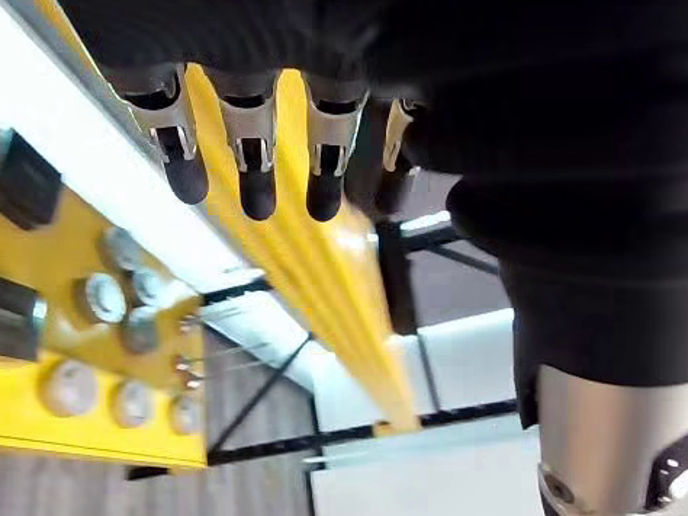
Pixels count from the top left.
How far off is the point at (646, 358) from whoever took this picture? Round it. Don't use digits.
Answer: Six centimetres
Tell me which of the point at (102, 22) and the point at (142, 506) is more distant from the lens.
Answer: The point at (142, 506)
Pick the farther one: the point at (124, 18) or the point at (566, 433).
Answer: The point at (566, 433)
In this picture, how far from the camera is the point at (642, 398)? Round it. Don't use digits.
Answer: Seven centimetres
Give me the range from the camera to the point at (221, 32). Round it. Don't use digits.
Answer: Six centimetres
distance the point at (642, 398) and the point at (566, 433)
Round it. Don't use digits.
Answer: Two centimetres
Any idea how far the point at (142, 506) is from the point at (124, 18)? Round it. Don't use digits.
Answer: One hundred thirty-three centimetres
